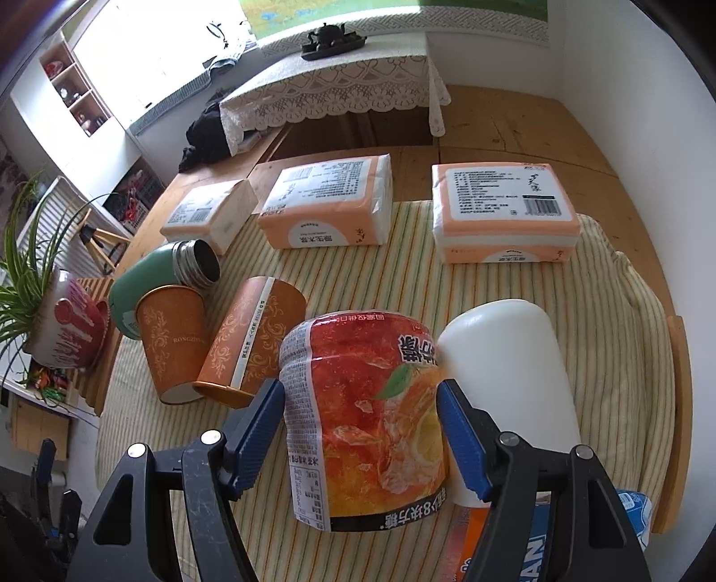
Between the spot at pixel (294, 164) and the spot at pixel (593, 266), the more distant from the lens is the spot at pixel (294, 164).
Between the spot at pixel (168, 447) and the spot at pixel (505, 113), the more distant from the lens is the spot at pixel (505, 113).
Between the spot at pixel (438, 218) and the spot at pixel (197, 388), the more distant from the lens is the spot at pixel (438, 218).
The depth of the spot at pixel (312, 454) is 10.1 centimeters.
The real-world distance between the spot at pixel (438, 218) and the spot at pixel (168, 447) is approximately 31.1 centimeters.
